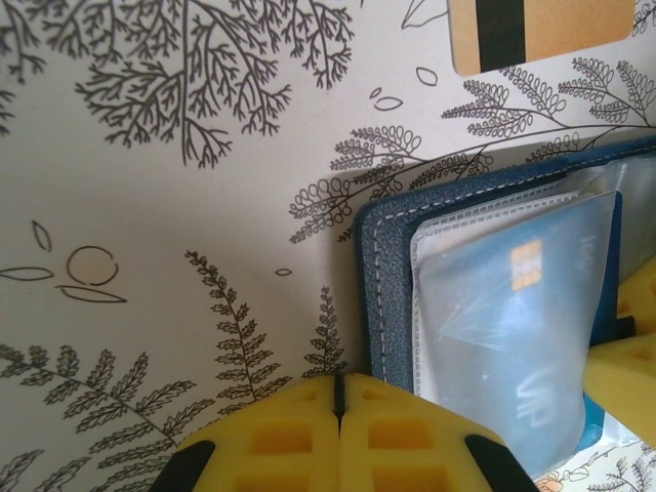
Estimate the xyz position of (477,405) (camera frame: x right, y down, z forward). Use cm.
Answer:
(3.6, 4.0, 9.9)

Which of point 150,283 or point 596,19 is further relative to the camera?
point 596,19

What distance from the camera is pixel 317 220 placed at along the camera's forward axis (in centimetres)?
8.0

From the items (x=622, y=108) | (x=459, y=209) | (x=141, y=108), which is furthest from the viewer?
(x=622, y=108)

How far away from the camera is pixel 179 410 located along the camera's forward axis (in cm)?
8.0

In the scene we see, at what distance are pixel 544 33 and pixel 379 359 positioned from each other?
8.1cm

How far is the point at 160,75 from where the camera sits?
0.063m

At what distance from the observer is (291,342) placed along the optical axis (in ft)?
0.281

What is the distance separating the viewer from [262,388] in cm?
8.6

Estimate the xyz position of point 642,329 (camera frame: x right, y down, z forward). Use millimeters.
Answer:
(86, 23, 109)

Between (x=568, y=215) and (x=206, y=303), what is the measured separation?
3.31 inches

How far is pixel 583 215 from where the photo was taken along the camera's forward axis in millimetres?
96

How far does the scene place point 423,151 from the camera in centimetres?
8.5

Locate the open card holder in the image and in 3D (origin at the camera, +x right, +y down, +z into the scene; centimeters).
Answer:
[374, 268], at (0.9, 0.4, 8.0)

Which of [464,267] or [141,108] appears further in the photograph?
[464,267]

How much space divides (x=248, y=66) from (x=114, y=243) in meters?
0.038

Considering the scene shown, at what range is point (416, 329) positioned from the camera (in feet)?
0.288

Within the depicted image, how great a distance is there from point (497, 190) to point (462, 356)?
0.128ft

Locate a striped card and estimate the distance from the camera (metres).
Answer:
(543, 31), 0.088 metres
